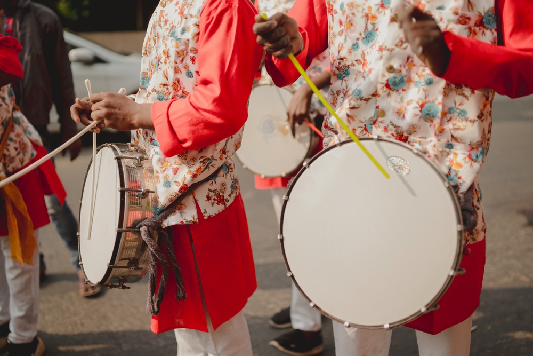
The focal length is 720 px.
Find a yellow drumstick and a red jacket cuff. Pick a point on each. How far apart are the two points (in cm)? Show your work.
Yellow drumstick: at (333, 111), depth ≈ 146.8 cm
Red jacket cuff: at (165, 129), depth ≈ 159.8 cm
Difference across the image ≈ 36.0 cm
Depth difference = 159.8 - 146.8 = 13.0 cm
Distance = sqrt(difference across the image^2 + depth difference^2) = sqrt(36.0^2 + 13.0^2) = 38.3 cm
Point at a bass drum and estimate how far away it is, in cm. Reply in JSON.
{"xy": [371, 234], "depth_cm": 149.1}
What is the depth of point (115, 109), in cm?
164.9
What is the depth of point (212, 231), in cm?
175.8
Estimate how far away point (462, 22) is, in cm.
151.0
